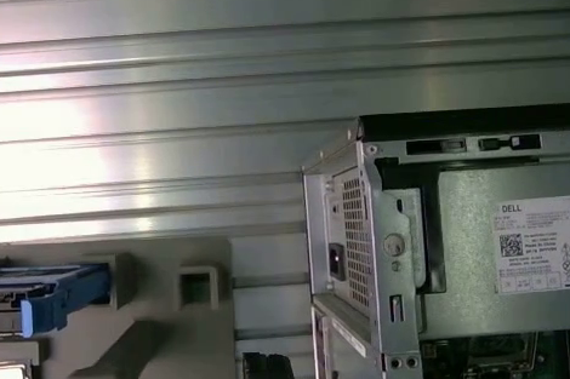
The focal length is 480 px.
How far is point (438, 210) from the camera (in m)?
0.208
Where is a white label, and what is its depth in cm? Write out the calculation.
Pixel: (554, 242)
Edge pixels: (557, 198), (563, 288)
Span in pixels = √((563 − 557)² + (288 − 198)²) = 90 px
Physical span ≈ 4.2 cm
Depth = focal length × physical span / span in pixels = 480 × 4.2 / 90 = 22.4 cm
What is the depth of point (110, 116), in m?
0.380
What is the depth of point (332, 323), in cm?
29.6
